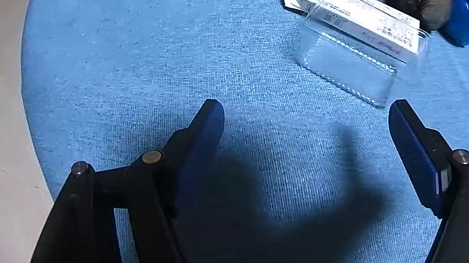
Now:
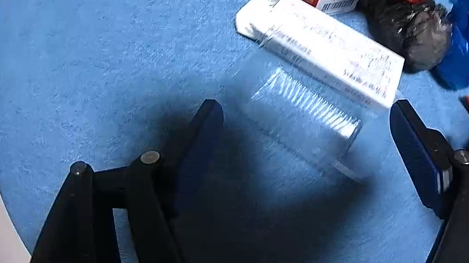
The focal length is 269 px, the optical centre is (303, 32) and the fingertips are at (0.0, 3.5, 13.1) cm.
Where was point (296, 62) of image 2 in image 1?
[337, 26]
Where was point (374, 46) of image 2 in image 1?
[394, 11]
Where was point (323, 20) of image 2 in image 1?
out of view
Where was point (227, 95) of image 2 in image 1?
[286, 54]
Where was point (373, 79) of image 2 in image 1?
[400, 34]
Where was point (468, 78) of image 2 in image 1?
out of view
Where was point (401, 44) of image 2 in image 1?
[415, 9]
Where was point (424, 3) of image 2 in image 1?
out of view
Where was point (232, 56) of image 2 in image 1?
[283, 26]
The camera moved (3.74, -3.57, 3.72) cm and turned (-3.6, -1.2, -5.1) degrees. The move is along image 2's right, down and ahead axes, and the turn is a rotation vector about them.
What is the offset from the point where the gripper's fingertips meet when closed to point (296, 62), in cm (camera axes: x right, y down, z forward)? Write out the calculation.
Same point in image 1: (337, 26)
Lens distortion: small
Corrected for the turn = (337, 26) rotated by (3.6, 1.2, 5.1) degrees = (344, 12)
Shift in y = 12 − 62 = -50 px
Pixels from centre = 12 − 32 = -20 px
Depth = (focal length × move down − pixels from centre × move ahead) ÷ shift = (269 × (-3.57) − (-20) × 3.72) ÷ (-50) = (-960.33 − (-74.4)) ÷ (-50) = -885.93 ÷ (-50) = 17.7 cm
Right of the camera = (x − centre x) × depth ÷ focal length = (296 − 303) × 17.7 ÷ 269 = -0.5 cm
Down from the camera = (y − centre y) × depth ÷ focal length = (62 − 32) × 17.7 ÷ 269 = 2.0 cm
From the fingertips = (right, down, depth) − fingertips = (-0.5, 2.0, 17.7) − (0.0, 3.5, 13.1) = (-0.5, -1.5, 4.6) cm
Between the fingers? no
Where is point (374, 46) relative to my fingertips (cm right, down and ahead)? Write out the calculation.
Same point in image 1: (394, 11)
Lens distortion: small
Corrected for the turn = (394, 11) rotated by (3.6, 1.2, 5.1) degrees = (403, 2)
Shift in y = 2 − 46 = -44 px
Pixels from centre = 2 − 32 = -30 px
Depth = (focal length × move down − pixels from centre × move ahead) ÷ shift = (269 × (-3.57) − (-30) × 3.72) ÷ (-44) = (-960.33 − (-111.6)) ÷ (-44) = -848.73 ÷ (-44) = 19.3 cm
Right of the camera = (x − centre x) × depth ÷ focal length = (374 − 303) × 19.3 ÷ 269 = 5.1 cm
Down from the camera = (y − centre y) × depth ÷ focal length = (46 − 32) × 19.3 ÷ 269 = 1.0 cm
From the fingertips = (right, down, depth) − fingertips = (5.1, 1.0, 19.3) − (0.0, 3.5, 13.1) = (5.1, -2.5, 6.2) cm
Between the fingers? no
